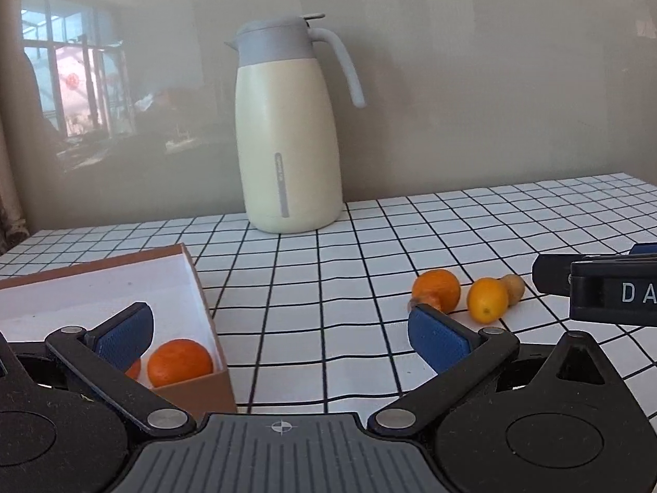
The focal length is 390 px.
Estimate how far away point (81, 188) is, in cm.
65.3
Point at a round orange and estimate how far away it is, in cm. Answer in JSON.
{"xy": [437, 284], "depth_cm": 27.6}
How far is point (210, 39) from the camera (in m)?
0.56
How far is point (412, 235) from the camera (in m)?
0.44
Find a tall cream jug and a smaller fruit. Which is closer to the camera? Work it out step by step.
Tall cream jug: pixel (286, 135), depth ~ 45.9 cm
Smaller fruit: pixel (515, 286), depth ~ 26.9 cm
Comparison: 26.9 < 45.9
Closer to the camera: smaller fruit
